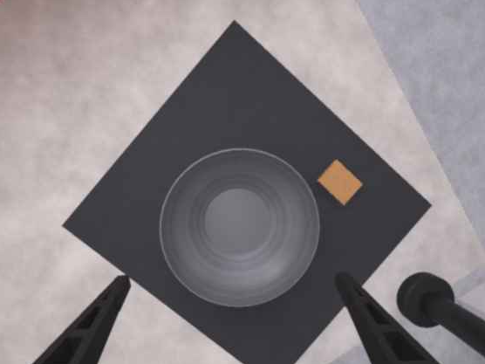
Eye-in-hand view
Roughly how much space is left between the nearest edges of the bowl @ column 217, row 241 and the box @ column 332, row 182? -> 5 cm
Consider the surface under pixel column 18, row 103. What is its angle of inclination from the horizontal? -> 0 deg
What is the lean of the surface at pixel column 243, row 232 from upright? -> 90 deg
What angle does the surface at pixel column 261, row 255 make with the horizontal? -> 30 deg
